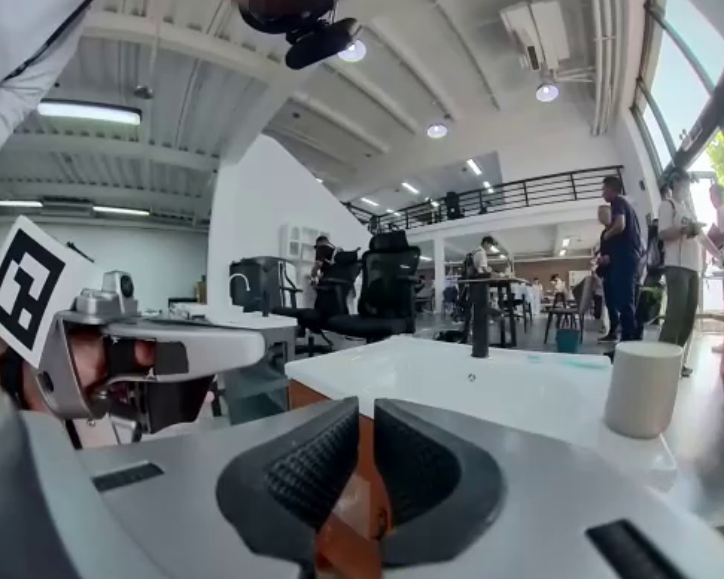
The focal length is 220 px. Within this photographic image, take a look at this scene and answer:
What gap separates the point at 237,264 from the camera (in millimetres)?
2602

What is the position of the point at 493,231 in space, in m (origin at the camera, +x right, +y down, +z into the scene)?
(3.926, -1.714, 5.982)

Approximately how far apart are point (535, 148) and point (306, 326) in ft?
25.78

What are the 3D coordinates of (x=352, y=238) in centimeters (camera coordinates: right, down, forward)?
(-23.7, -123.8, 538.6)

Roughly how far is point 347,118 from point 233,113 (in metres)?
5.90

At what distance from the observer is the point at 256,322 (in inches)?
52.04

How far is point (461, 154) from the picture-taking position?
6.46m

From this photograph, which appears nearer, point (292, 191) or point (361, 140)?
point (292, 191)

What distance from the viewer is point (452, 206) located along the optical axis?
683.9 centimetres

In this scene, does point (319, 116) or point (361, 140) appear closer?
point (319, 116)

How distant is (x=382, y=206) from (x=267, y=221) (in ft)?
24.14

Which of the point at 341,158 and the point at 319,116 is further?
the point at 341,158

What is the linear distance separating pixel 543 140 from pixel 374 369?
8.23m

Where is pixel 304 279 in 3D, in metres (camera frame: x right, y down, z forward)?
(-1.145, -0.205, 4.401)

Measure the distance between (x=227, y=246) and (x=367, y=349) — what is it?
2.84m

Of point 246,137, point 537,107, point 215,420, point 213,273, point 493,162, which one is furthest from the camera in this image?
point 493,162

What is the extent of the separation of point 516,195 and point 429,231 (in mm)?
2931

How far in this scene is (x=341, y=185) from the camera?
9650 millimetres

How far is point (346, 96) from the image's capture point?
5470 mm

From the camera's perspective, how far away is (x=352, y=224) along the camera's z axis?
5451 millimetres

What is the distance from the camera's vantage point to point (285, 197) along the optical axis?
404.0 cm

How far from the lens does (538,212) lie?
4978 mm

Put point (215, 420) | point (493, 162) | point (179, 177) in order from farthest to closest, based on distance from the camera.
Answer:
point (493, 162), point (179, 177), point (215, 420)
